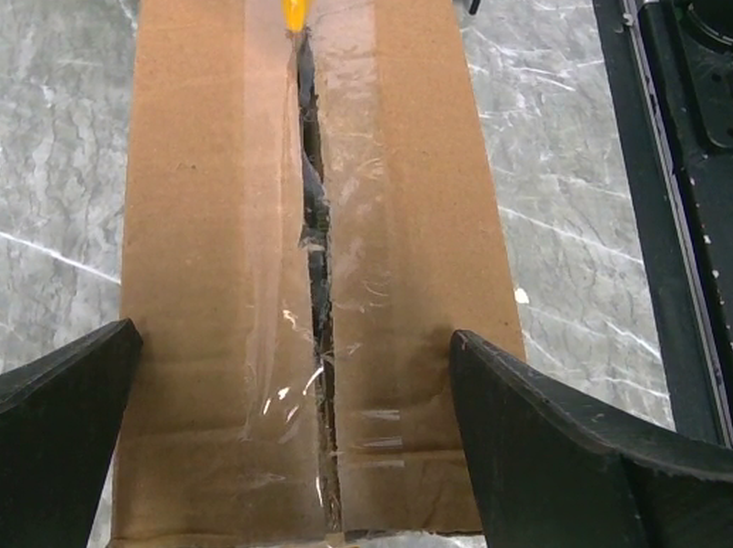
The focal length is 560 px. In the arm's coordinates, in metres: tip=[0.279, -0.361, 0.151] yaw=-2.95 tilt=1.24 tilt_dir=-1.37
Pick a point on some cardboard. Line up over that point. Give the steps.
Cardboard: pixel (224, 467)
Going straight down, the gripper lands at: (291, 344)
Error right in the image ≈ -0.016 m
Error up in the image ≈ -0.032 m
Image right, in the arm's axes = (cos(yaw), sin(yaw)) = (cos(-2.95), sin(-2.95)) = (-0.982, -0.190)
Image up, in the arm's axes = (-sin(yaw), cos(yaw)) = (0.190, -0.982)
Move = error right × image right + error up × image up = -0.016 × (-0.982, -0.190) + (-0.032) × (0.190, -0.982) = (0.010, 0.034) m
New position = tip + move = (0.279, -0.361) + (0.010, 0.034) = (0.289, -0.327) m
Distance to move = √(0.010² + 0.034²) = 0.035 m
Lined up before moving (within 0.02 m)? 0.035 ≥ 0.02, so no
